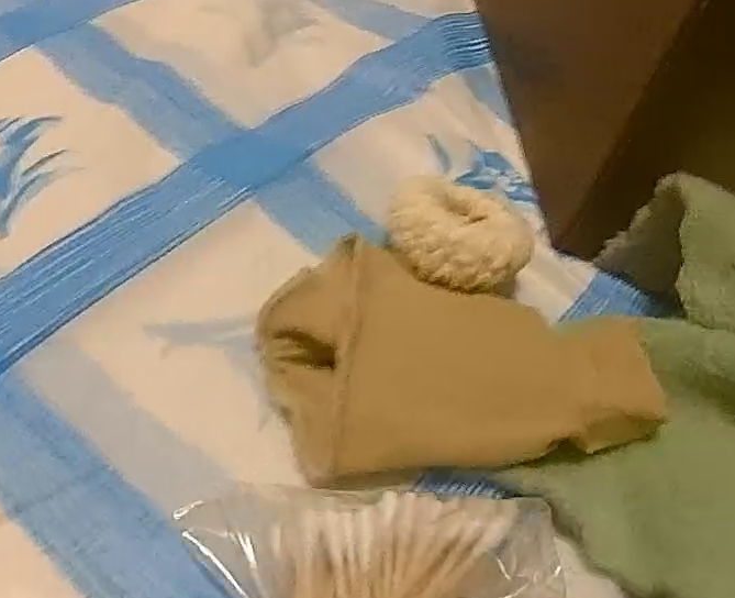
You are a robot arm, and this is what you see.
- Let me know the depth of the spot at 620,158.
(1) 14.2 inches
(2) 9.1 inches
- 2
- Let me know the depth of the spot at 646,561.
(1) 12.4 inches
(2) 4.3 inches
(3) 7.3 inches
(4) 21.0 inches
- 3
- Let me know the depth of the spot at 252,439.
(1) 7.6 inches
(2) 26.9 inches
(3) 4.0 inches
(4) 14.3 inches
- 1
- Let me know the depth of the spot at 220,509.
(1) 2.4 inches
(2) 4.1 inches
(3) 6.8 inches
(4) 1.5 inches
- 3
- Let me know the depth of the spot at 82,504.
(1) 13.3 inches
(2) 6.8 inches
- 2
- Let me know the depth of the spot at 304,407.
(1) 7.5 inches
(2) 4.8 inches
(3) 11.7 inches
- 1
